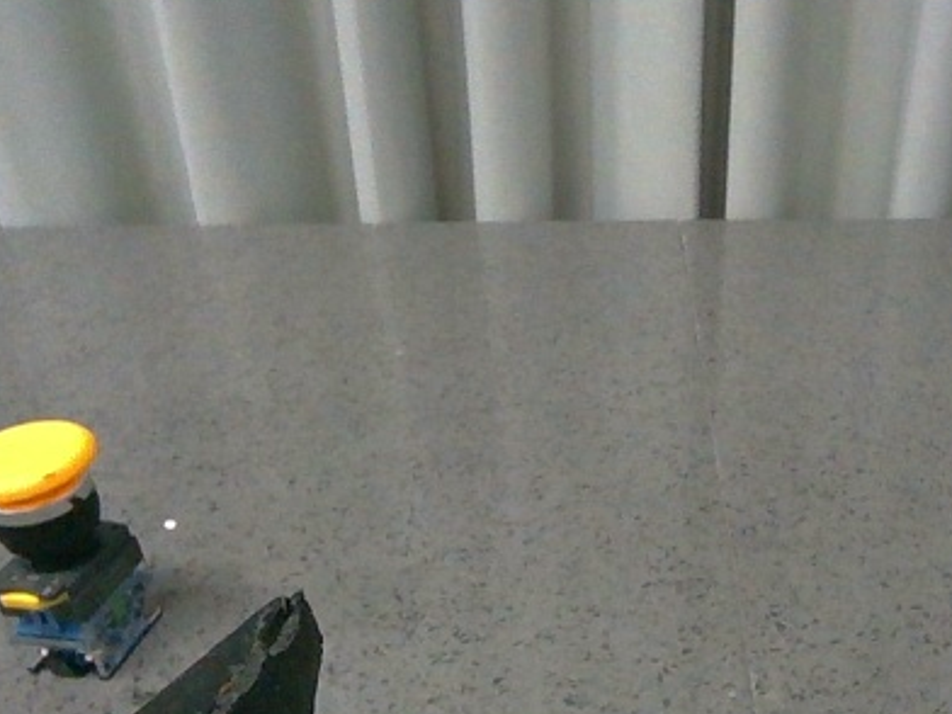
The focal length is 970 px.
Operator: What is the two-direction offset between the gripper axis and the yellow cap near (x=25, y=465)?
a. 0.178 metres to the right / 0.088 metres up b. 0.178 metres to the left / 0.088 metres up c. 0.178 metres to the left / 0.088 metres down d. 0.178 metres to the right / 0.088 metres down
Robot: c
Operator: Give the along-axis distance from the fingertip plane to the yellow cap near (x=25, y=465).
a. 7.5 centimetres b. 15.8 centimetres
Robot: b
